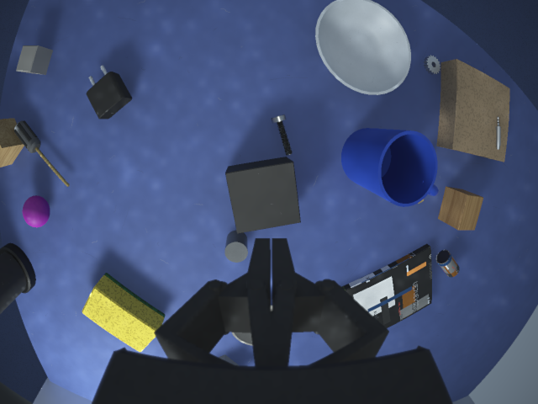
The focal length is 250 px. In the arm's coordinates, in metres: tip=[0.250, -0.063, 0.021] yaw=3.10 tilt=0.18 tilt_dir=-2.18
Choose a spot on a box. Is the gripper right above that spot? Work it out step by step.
Box: pixel (263, 194)
Where the gripper would land: (258, 195)
Gap right in the picture ≈ 0.005 m
Gap up in the picture ≈ 0.000 m
Picture right, in the arm's axes = (cos(yaw), sin(yaw)) = (cos(3.10), sin(3.10)) = (-0.999, 0.042)
Picture up, in the arm's axes = (-sin(yaw), cos(yaw)) = (-0.042, -0.999)
Move = gap right × picture right + gap up × picture up = 0.005 × (-0.999, 0.042) + 0.000 × (-0.042, -0.999) = (-0.005, 0.000) m
New position = tip + move = (0.250, -0.063) + (-0.005, 0.000) = (0.245, -0.063) m
Length of the move = √((-0.005)² + 0.000²) = 0.005 m
Lined up (within 0.02 m)? 0.005 < 0.02, so yes
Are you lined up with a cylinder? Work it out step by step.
Cylinder: pixel (236, 247)
Where the gripper would land: (258, 195)
Gap right in the picture ≈ -0.024 m
Gap up in the picture ≈ -0.059 m
Picture right, in the arm's axes = (cos(yaw), sin(yaw)) = (cos(3.10), sin(3.10)) = (-0.999, 0.042)
Picture up, in the arm's axes = (-sin(yaw), cos(yaw)) = (-0.042, -0.999)
Move = gap right × picture right + gap up × picture up = -0.024 × (-0.999, 0.042) + (-0.059) × (-0.042, -0.999) = (0.026, 0.058) m
New position = tip + move = (0.250, -0.063) + (0.026, 0.058) = (0.276, -0.005) m
Length of the move = √(0.026² + 0.058²) = 0.064 m
Lined up (within 0.02 m)? 0.064 ≥ 0.02, so no
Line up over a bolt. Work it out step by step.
Bolt: pixel (282, 133)
Where the gripper would land: (258, 195)
Gap right in the picture ≈ 0.028 m
Gap up in the picture ≈ 0.057 m
Picture right, in the arm's axes = (cos(yaw), sin(yaw)) = (cos(3.10), sin(3.10)) = (-0.999, 0.042)
Picture up, in the arm's axes = (-sin(yaw), cos(yaw)) = (-0.042, -0.999)
Move = gap right × picture right + gap up × picture up = 0.028 × (-0.999, 0.042) + 0.057 × (-0.042, -0.999) = (-0.030, -0.056) m
New position = tip + move = (0.250, -0.063) + (-0.030, -0.056) = (0.220, -0.119) m
Length of the move = √((-0.030)² + (-0.056)²) = 0.064 m
Already lined up (within 0.02 m)? 0.064 ≥ 0.02, so no
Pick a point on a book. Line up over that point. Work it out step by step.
Book: pixel (396, 288)
Where the gripper would land: (258, 195)
Gap right in the picture ≈ 0.205 m
Gap up in the picture ≈ -0.159 m
Picture right, in the arm's axes = (cos(yaw), sin(yaw)) = (cos(3.10), sin(3.10)) = (-0.999, 0.042)
Picture up, in the arm's axes = (-sin(yaw), cos(yaw)) = (-0.042, -0.999)
Move = gap right × picture right + gap up × picture up = 0.205 × (-0.999, 0.042) + (-0.159) × (-0.042, -0.999) = (-0.198, 0.167) m
New position = tip + move = (0.250, -0.063) + (-0.198, 0.167) = (0.052, 0.104) m
Length of the move = √((-0.198)² + 0.167²) = 0.259 m
Already lined up (within 0.02 m)? 0.259 ≥ 0.02, so no
